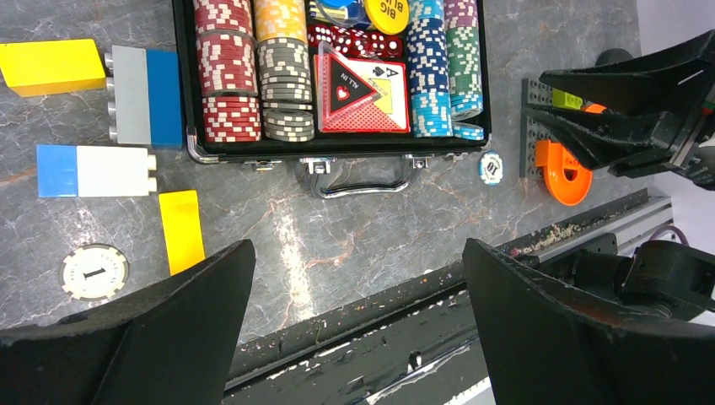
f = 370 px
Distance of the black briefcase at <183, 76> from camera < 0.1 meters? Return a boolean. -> False
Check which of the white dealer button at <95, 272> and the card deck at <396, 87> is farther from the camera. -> card deck
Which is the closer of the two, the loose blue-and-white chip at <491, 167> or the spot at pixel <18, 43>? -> spot at pixel <18, 43>
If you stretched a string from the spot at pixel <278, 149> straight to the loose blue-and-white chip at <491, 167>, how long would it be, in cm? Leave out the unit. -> 27.0
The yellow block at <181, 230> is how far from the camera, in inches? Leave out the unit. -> 10.7
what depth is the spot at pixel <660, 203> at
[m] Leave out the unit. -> 0.636
